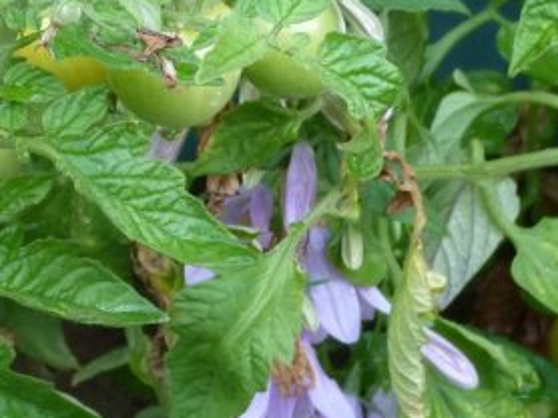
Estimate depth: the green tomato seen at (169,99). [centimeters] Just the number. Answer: 105.5
